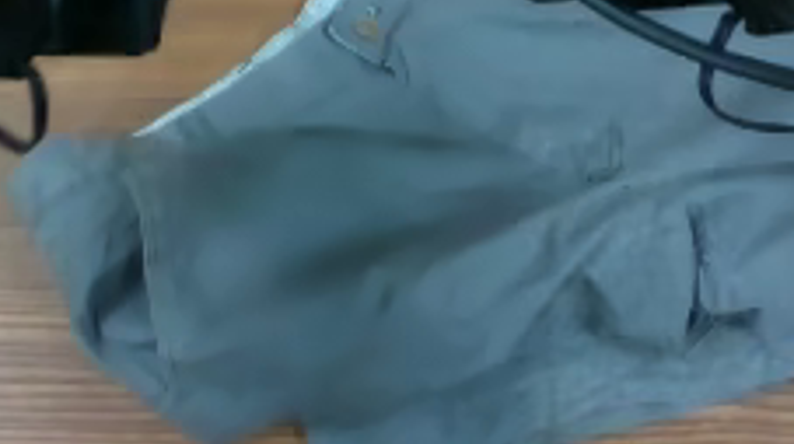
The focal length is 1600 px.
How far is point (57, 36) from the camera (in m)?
0.675
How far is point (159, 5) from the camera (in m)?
0.734
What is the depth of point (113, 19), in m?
0.688
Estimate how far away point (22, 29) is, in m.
0.645
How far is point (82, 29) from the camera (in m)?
0.692
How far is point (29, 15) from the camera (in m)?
0.643
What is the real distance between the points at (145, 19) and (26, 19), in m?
0.059
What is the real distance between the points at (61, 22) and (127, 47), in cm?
3.4
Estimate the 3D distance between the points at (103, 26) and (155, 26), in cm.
2.3
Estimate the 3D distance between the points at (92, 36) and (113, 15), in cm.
1.5
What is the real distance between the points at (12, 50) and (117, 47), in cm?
5.6
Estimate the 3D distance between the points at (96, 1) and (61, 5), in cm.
2.8
